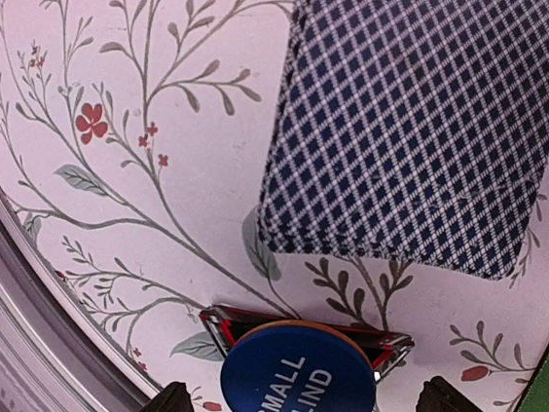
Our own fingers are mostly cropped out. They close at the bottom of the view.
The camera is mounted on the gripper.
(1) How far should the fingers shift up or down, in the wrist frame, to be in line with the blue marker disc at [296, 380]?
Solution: Should be 1.2cm up.
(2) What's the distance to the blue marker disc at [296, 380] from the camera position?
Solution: 8.7cm, roughly.
